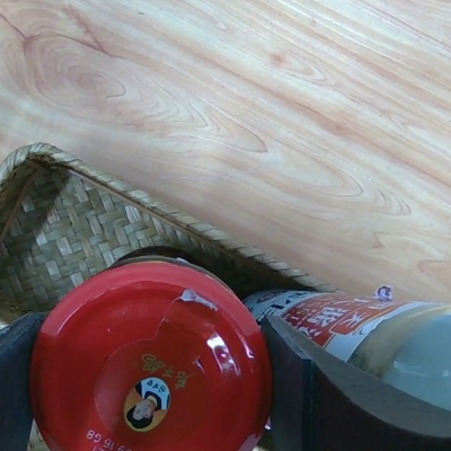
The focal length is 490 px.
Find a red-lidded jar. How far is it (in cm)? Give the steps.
Pixel: (151, 382)
Opposite edges: (32, 381), (271, 381)
Span in pixels = 271 - 32 = 239 px
Actual span ≈ 6.1 cm
Depth = focal length × actual span / span in pixels = 490 × 6.1 / 239 = 12.5 cm
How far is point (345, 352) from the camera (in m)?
0.13
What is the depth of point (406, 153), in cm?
28.8
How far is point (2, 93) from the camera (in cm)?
27.3
